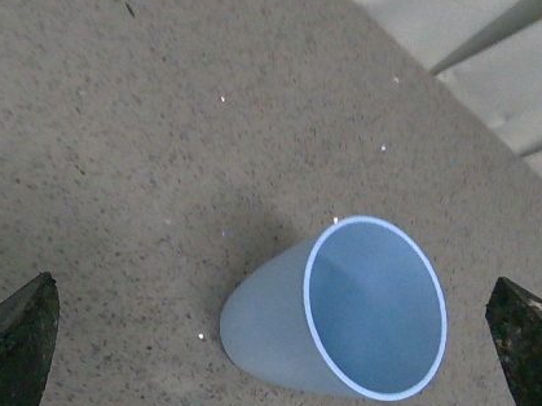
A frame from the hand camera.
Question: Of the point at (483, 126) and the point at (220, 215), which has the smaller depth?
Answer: The point at (220, 215)

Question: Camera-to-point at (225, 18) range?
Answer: About 38.2 centimetres

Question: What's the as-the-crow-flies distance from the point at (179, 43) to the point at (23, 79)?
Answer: About 11.1 centimetres

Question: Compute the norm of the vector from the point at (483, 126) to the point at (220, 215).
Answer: About 31.8 centimetres

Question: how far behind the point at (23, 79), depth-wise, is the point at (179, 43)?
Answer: About 7.0 centimetres

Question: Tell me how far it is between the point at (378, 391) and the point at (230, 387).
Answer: About 10.2 centimetres

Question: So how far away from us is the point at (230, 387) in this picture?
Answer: About 28.9 centimetres

